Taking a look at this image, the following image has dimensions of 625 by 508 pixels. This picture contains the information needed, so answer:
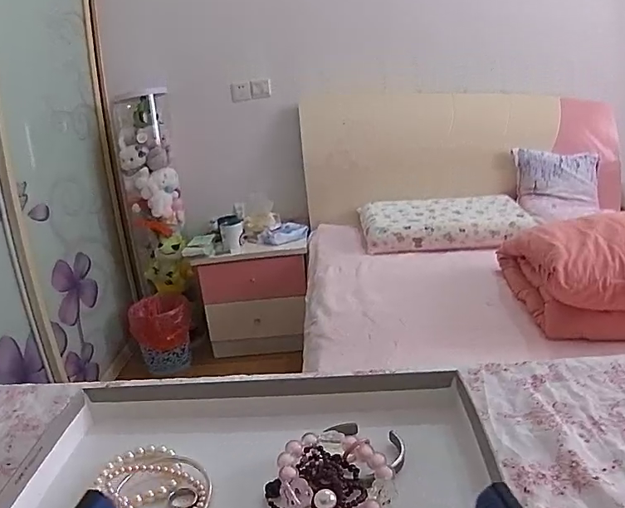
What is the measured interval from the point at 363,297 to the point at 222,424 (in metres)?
1.111

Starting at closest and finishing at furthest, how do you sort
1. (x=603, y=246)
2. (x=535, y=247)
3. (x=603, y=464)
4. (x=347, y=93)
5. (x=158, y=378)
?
(x=603, y=464) < (x=603, y=246) < (x=535, y=247) < (x=158, y=378) < (x=347, y=93)

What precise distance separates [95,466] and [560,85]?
8.018 ft

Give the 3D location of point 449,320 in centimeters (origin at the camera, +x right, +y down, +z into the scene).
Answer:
(35.5, 16.5, 128.8)

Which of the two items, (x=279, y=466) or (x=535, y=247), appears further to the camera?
(x=535, y=247)

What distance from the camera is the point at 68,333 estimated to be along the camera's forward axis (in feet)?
5.710

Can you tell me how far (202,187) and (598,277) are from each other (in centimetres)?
175.2

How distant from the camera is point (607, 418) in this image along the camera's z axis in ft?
1.157

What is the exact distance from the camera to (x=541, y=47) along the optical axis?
2100 mm

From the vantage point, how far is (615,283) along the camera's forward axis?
1036 millimetres

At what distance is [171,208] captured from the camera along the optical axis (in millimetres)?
2170

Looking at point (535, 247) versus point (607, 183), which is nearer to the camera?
point (535, 247)

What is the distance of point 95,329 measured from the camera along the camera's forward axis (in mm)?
1946

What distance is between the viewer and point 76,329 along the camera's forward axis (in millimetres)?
1799

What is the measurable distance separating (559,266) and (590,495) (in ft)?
2.985

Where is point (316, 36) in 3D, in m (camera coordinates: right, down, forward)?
(0.024, -0.978, 2.139)

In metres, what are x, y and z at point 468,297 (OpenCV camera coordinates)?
(0.447, 0.114, 1.421)

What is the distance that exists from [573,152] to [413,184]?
784 millimetres

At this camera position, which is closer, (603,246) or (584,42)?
(603,246)

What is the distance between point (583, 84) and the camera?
2.129 meters

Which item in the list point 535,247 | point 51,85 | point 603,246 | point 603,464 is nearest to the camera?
point 603,464

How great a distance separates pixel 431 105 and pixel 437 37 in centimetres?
33.4

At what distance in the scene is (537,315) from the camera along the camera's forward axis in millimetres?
1231
